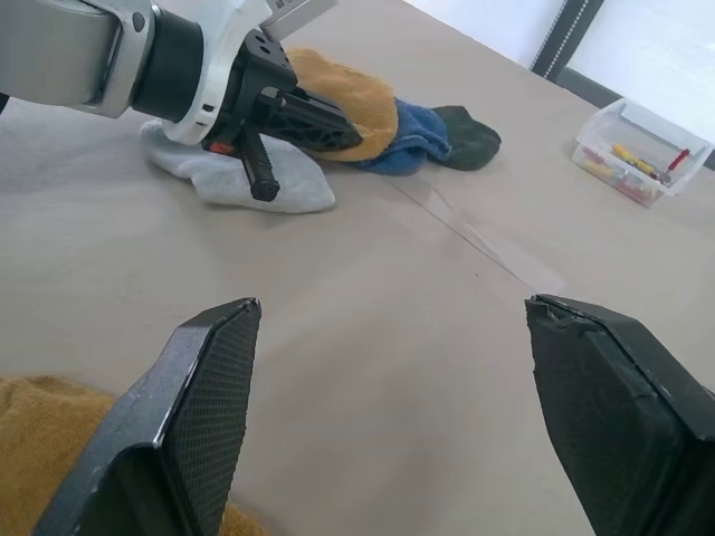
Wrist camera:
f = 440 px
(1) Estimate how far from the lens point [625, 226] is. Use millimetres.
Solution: It's 383 millimetres away.
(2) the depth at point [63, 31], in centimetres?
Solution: Around 18.3 centimetres.
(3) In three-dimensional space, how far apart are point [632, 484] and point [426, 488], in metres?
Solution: ~0.132 metres
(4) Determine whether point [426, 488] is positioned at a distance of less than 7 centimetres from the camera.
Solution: No
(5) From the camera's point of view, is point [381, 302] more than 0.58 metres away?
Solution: No
